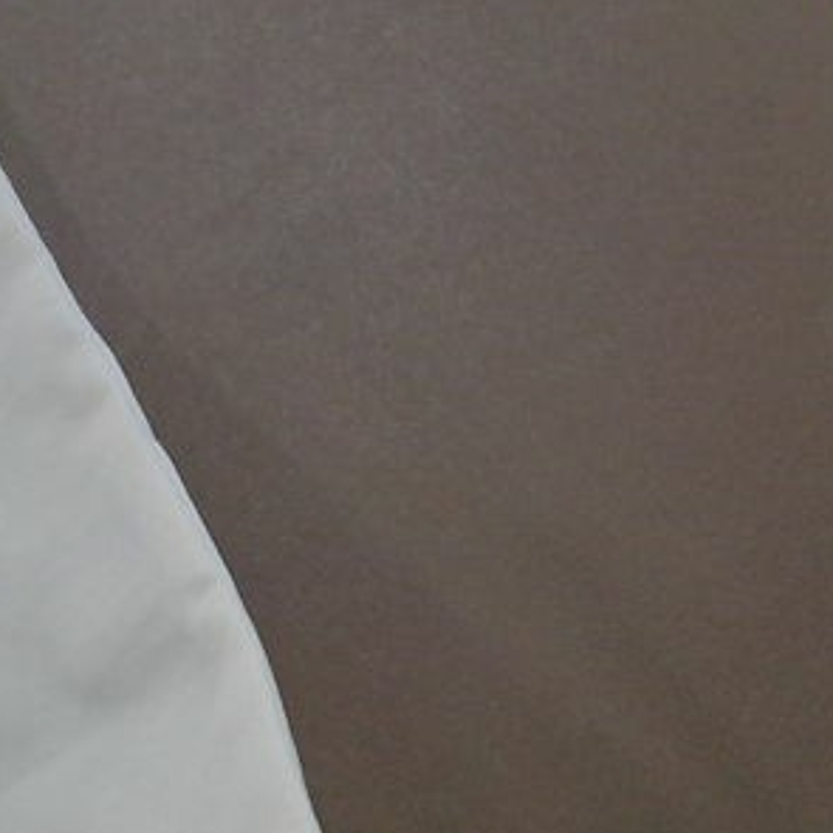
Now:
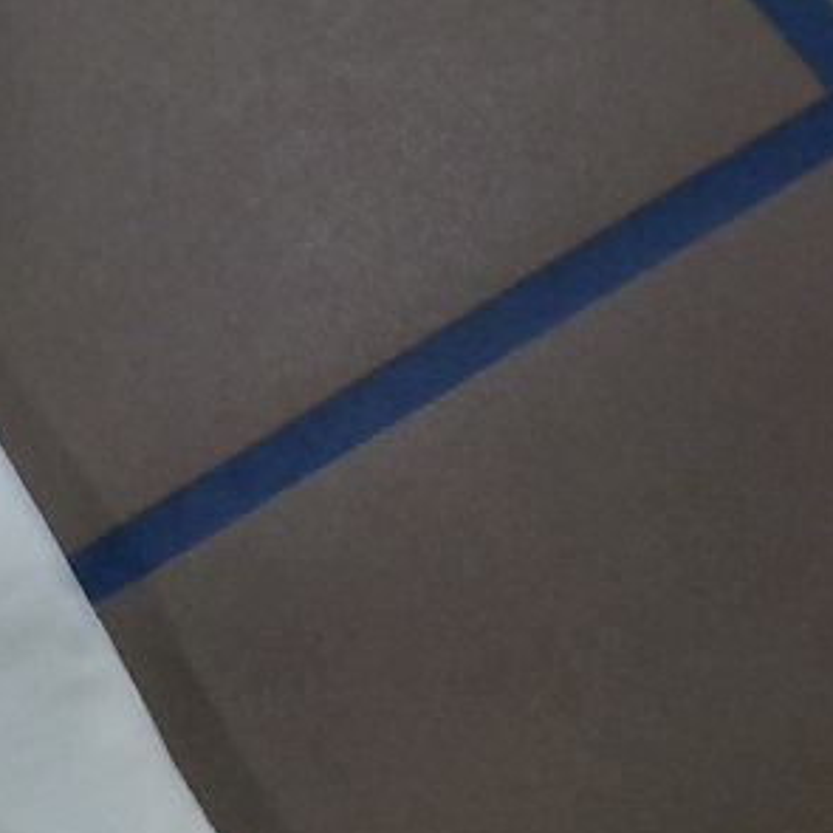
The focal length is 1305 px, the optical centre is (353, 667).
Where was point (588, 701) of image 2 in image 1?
out of view
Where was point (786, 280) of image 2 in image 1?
out of view
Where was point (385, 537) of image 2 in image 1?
out of view
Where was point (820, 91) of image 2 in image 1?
out of view
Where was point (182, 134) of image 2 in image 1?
out of view
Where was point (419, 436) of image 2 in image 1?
out of view
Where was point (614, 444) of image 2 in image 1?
out of view
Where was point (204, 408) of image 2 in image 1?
out of view
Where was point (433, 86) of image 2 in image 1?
out of view
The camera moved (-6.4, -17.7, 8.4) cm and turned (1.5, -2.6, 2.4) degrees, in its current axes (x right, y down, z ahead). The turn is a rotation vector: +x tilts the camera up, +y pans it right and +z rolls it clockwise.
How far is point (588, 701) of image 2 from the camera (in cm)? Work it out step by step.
In image 1: out of view, so can't triangulate
Estimated depth ≈ 19.5 cm
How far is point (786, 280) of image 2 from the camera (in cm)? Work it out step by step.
In image 1: out of view, so can't triangulate
Estimated depth ≈ 20.6 cm
